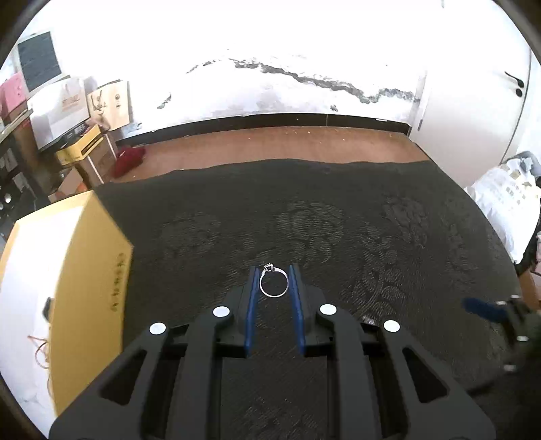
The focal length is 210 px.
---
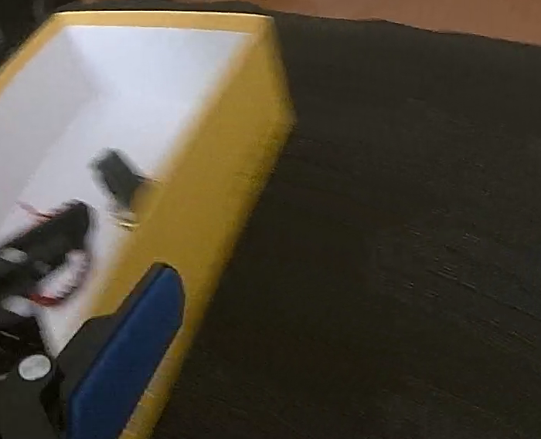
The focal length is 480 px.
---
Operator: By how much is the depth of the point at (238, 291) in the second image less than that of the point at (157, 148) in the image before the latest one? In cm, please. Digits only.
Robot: 96.5
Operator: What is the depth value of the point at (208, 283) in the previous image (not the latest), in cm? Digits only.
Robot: 21.5
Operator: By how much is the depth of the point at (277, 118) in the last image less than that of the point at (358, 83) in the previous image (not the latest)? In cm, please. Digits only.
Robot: 78.8
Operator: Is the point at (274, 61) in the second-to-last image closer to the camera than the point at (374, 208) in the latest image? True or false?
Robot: False.
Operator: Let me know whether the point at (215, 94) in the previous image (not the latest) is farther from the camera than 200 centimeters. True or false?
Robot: False.
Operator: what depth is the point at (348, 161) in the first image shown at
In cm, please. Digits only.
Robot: 114.5
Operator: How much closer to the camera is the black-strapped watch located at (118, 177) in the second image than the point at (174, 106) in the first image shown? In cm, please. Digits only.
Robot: 85.2
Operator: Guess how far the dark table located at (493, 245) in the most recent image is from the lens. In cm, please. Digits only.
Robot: 30.1
